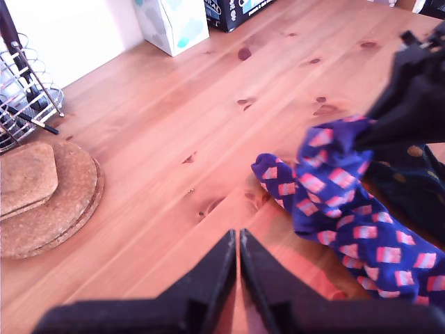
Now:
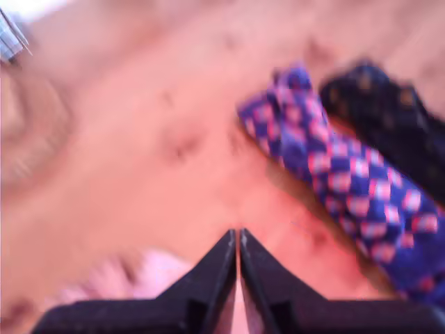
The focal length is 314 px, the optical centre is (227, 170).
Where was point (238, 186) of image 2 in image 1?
hidden
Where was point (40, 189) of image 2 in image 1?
[74, 249]
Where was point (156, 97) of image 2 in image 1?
[179, 159]
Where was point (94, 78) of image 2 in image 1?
[125, 144]
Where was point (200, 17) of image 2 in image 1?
[218, 84]
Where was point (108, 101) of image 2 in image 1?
[136, 165]
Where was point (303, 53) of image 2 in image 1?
[314, 112]
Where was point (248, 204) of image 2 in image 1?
hidden
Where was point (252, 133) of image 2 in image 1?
[267, 191]
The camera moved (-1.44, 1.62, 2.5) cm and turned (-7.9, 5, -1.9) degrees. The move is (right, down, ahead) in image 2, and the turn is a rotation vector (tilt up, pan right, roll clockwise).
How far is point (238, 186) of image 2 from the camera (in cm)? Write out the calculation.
Match in image 1: hidden, so can't triangulate
Depth by eye ≈ 36.1 cm
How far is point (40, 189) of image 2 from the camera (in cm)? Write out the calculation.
Match in image 1: (74, 249)
Lens distortion: small
Without the rotation = (74, 249) rotated by (7.9, -5, 1.9) degrees = (41, 201)
Shift in y = 201 - 189 = 12 px
Pixels from centre = 201 - 170 = 31 px
Depth = (focal length × move down - pixels from centre × move ahead) / shift = (314 × 1.62 - 31 × 2.5) / 12 = (508.68 - 77.5) / 12 = 431.18 / 12 = 35.9 cm
